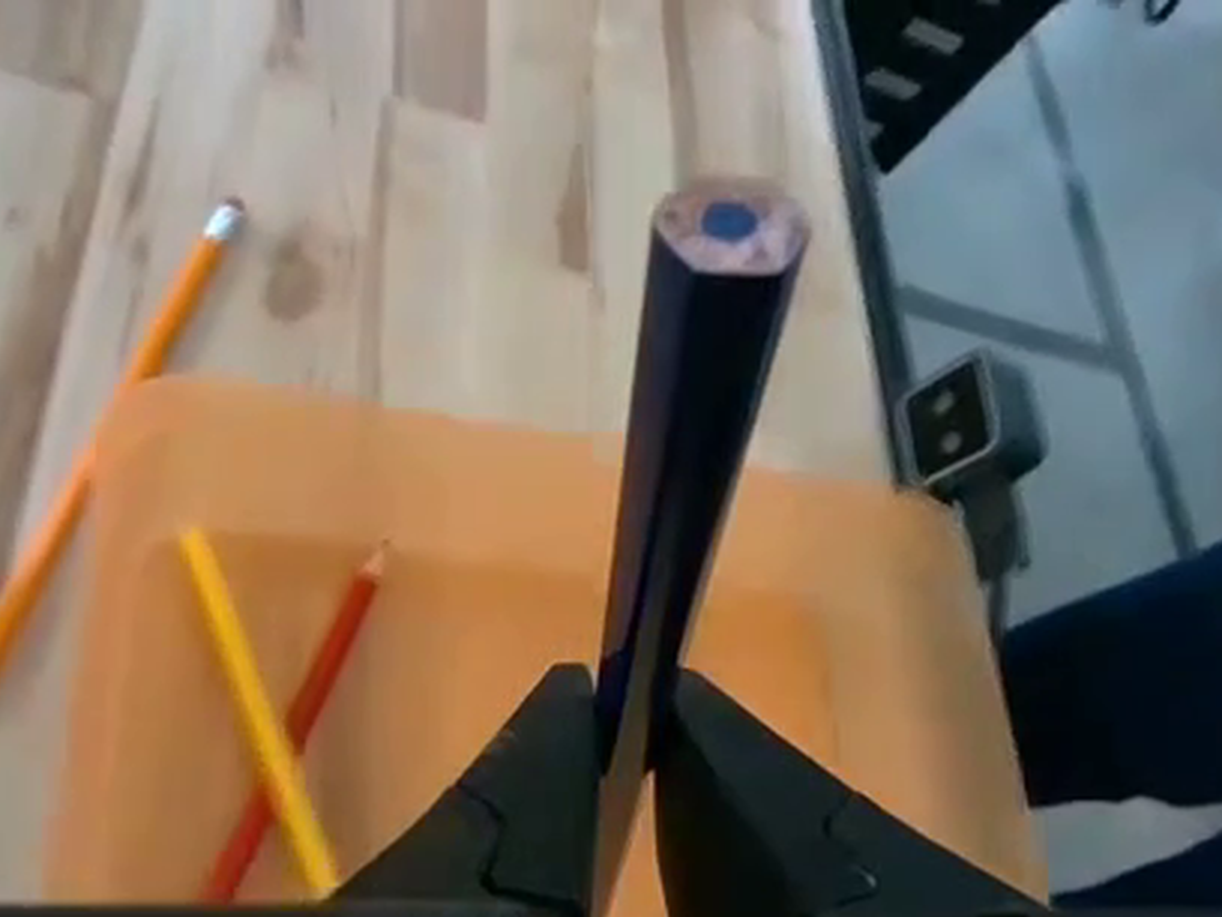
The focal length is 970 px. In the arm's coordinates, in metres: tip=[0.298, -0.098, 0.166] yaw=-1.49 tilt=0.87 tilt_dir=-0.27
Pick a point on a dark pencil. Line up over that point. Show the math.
Dark pencil: pixel (681, 451)
Where the gripper would land: (344, 893)
Gap right in the picture ≈ -0.020 m, after correcting for the viewing angle (in raw pixels, the point is right of the landing spot)
Gap up in the picture ≈ 0.005 m
Picture right, in the arm's axes = (cos(yaw), sin(yaw)) = (cos(-1.49), sin(-1.49)) = (0.081, -0.997)
Picture up, in the arm's axes = (-sin(yaw), cos(yaw)) = (0.997, 0.081)
Move = gap right × picture right + gap up × picture up = -0.020 × (0.081, -0.997) + 0.005 × (0.997, 0.081) = (0.003, 0.020) m
Goal = tip + move = (0.298, -0.098) + (0.003, 0.020) = (0.301, -0.078) m
Distance to move = √(0.003² + 0.020²) = 0.02022 m
Lined up already (within 0.02 m)? 0.02022 ≥ 0.02, so no
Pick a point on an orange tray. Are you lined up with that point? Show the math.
Orange tray: pixel (846, 675)
Where the gripper would land: (344, 893)
Gap right in the picture ≈ 0.173 m
Gap up in the picture ≈ 0.081 m
Picture right, in the arm's axes = (cos(yaw), sin(yaw)) = (cos(-1.49), sin(-1.49)) = (0.081, -0.997)
Picture up, in the arm's axes = (-sin(yaw), cos(yaw)) = (0.997, 0.081)
Move = gap right × picture right + gap up × picture up = 0.173 × (0.081, -0.997) + 0.081 × (0.997, 0.081) = (0.095, -0.166) m
Goal = tip + move = (0.298, -0.098) + (0.095, -0.166) = (0.393, -0.264) m
Distance to move = √(0.095² + (-0.166)²) = 0.191 m
Lined up (within 0.02 m)? 0.191 ≥ 0.02, so no
